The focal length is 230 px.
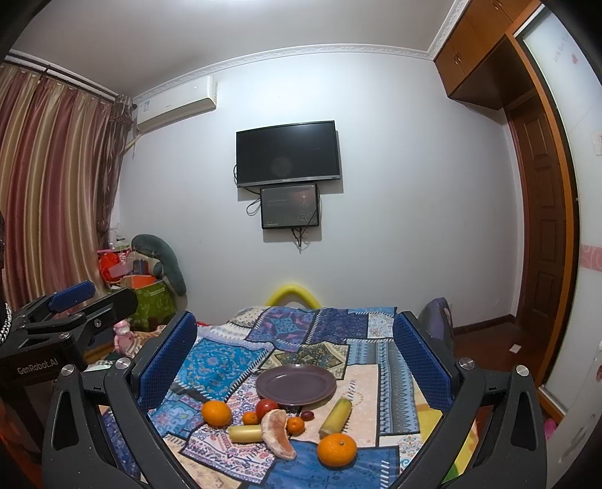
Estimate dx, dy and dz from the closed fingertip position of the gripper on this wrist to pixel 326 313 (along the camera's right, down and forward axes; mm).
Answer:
(128, 222, 783)

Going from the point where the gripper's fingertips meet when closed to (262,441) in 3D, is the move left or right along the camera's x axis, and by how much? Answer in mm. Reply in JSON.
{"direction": "left", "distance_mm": 59}

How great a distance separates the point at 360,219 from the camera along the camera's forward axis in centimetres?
155.4

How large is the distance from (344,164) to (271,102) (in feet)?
2.491

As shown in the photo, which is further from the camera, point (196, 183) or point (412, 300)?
point (196, 183)

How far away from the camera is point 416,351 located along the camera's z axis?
0.087 meters

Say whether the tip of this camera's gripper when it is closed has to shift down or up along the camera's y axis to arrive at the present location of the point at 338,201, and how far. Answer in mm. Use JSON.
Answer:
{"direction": "up", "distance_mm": 367}

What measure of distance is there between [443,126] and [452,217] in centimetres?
74.3

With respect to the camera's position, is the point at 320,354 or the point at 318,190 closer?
the point at 320,354

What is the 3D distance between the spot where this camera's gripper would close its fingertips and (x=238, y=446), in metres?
0.377

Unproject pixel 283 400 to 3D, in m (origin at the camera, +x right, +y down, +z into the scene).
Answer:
(-0.023, 0.328, 0.429)

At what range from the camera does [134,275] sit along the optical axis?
139.9 cm

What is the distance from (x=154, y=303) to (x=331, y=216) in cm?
145.1

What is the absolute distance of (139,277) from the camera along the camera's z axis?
1.417m

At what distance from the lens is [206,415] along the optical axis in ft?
1.162

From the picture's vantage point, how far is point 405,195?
1.493m

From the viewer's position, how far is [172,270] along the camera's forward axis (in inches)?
64.91

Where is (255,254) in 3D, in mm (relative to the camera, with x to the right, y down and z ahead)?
(-281, 34, 1678)

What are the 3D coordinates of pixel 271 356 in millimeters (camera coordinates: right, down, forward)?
(-70, 330, 664)

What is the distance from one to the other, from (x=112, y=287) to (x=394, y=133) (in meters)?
2.422

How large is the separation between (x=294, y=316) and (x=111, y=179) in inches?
81.49

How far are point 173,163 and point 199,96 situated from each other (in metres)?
0.612

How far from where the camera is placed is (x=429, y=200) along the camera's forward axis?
4.823 ft

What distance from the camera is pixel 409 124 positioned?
1.430 meters

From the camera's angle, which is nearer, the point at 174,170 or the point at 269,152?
the point at 269,152
